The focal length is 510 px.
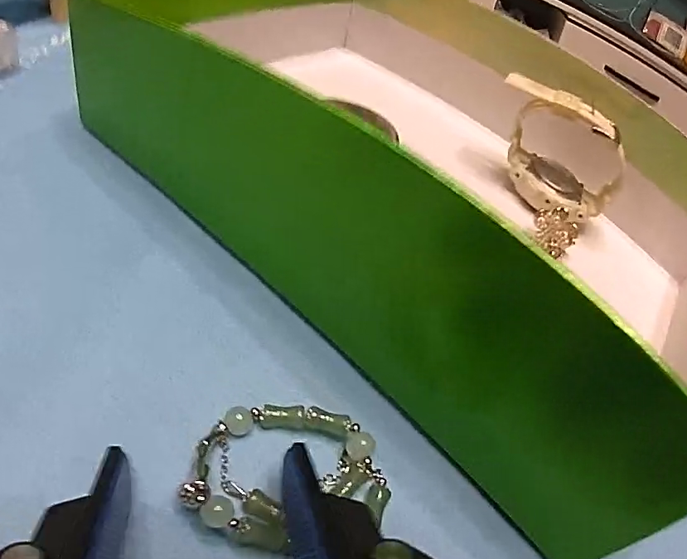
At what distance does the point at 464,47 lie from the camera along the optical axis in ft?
0.922

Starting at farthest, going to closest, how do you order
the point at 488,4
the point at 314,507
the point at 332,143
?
the point at 488,4 → the point at 332,143 → the point at 314,507

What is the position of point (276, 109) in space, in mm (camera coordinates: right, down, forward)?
(-16, -44, 128)

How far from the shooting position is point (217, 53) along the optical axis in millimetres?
132

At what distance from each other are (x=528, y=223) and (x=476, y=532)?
0.154 metres

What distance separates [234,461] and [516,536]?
0.288ft

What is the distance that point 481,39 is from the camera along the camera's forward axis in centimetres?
27.1

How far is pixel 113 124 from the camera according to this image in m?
0.192

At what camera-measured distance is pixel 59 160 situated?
19.5 centimetres

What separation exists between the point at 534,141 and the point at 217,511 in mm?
261

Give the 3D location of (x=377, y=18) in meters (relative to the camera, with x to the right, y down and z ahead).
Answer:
(0.031, -0.171, 0.307)

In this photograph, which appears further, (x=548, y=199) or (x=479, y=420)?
(x=548, y=199)

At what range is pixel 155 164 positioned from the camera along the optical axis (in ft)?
0.609

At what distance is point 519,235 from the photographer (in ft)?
0.328

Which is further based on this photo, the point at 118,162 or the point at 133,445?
the point at 118,162

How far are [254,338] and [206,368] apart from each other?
0.061 feet

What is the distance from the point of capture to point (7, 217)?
0.166m
